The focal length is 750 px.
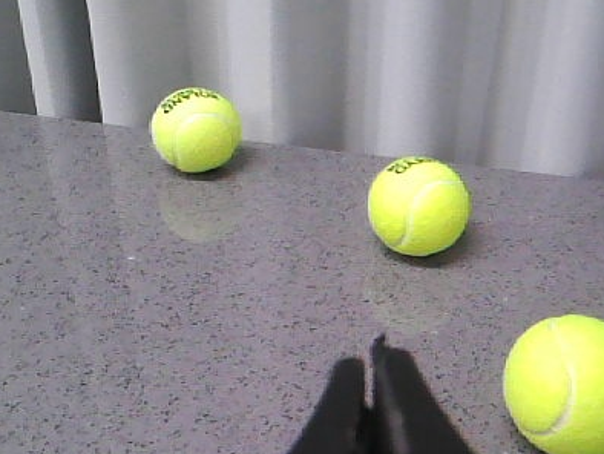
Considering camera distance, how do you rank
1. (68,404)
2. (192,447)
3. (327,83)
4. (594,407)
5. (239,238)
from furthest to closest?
1. (327,83)
2. (239,238)
3. (68,404)
4. (192,447)
5. (594,407)

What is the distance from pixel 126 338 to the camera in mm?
435

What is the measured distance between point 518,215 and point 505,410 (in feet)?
0.688

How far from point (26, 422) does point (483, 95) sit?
0.435 m

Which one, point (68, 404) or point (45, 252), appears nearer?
point (68, 404)

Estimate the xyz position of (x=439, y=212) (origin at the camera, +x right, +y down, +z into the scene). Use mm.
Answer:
(87, -9, 473)

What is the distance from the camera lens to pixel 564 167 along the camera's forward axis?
24.50 inches

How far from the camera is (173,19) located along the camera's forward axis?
667 millimetres

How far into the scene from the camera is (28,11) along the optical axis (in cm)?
66.5

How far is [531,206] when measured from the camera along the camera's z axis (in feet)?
1.875

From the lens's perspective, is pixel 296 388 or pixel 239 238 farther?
pixel 239 238

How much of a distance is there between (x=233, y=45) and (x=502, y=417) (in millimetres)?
401

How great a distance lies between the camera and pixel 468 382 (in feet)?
1.314

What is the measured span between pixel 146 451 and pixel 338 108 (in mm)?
390

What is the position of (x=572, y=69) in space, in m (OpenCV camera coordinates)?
(0.214, -0.124, 0.582)

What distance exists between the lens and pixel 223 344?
0.429 metres

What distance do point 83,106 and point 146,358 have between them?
14.69 inches

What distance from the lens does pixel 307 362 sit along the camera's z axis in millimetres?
415

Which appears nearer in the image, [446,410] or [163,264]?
[446,410]

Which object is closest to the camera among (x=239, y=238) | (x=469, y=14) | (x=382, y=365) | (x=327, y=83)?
(x=382, y=365)

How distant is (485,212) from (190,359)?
0.258m

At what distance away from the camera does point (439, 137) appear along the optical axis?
64.4cm

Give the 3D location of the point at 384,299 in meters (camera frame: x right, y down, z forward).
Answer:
(0.051, 0.045, 0.464)
